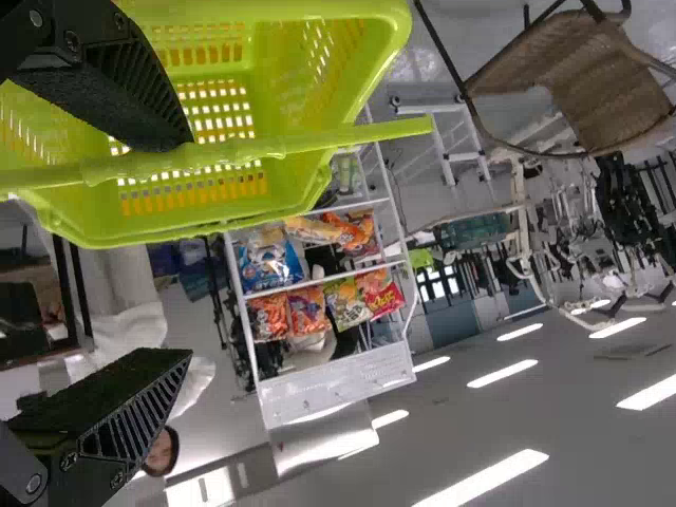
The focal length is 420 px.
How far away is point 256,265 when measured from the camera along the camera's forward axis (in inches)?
67.28

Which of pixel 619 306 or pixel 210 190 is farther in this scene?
pixel 619 306

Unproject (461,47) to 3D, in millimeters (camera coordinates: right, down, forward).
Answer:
(587, -961, 1953)

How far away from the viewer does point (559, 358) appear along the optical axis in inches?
244.73

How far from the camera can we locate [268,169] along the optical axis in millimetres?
518

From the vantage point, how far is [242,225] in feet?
1.67

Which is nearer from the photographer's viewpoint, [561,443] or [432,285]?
[561,443]

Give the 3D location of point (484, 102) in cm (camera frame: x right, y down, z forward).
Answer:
(95.2, -94.9, 267.3)

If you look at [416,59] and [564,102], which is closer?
[564,102]

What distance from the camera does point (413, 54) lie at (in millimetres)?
1923

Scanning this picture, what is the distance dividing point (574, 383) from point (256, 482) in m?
3.89

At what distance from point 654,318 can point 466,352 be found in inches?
128.17

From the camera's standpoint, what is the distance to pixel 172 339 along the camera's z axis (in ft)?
14.46

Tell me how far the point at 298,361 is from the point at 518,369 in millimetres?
4250

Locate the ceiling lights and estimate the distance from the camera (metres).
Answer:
(506, 372), 6.183 metres

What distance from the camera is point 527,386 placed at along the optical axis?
17.816 feet

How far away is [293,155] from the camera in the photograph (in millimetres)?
481

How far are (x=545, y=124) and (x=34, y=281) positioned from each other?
3599 mm
